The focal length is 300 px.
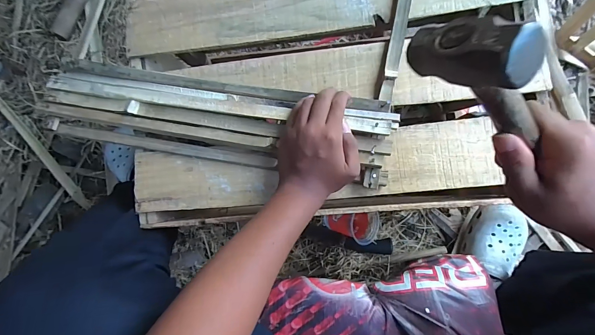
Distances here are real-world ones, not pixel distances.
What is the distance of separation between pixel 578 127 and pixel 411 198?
325mm

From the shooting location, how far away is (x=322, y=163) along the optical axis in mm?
372

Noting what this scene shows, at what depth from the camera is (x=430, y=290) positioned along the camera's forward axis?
1.584 ft

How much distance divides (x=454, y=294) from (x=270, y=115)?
399 millimetres

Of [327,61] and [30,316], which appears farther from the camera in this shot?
[327,61]

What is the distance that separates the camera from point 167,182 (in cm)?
45.6

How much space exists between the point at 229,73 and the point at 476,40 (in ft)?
1.16

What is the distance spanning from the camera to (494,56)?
0.525 feet

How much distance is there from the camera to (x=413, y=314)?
0.47 meters

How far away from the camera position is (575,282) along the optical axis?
43.2 cm

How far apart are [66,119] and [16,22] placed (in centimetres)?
71.7

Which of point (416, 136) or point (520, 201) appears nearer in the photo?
point (520, 201)

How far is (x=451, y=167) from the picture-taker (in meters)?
0.41

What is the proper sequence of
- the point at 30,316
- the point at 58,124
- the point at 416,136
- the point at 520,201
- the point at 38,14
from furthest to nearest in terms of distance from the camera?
the point at 38,14 → the point at 58,124 → the point at 416,136 → the point at 30,316 → the point at 520,201

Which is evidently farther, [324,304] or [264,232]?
[324,304]

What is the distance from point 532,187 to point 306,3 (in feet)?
1.23

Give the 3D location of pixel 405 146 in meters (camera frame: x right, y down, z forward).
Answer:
(0.150, -0.029, 0.420)

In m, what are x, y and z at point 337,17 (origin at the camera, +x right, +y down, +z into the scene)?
(0.059, -0.217, 0.440)

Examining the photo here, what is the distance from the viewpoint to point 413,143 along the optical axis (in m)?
0.42

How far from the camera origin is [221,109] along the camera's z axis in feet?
1.41

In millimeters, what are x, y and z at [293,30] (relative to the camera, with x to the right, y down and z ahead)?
(-5, -203, 449)

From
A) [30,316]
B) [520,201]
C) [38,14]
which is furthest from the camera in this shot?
[38,14]

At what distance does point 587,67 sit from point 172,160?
901 mm
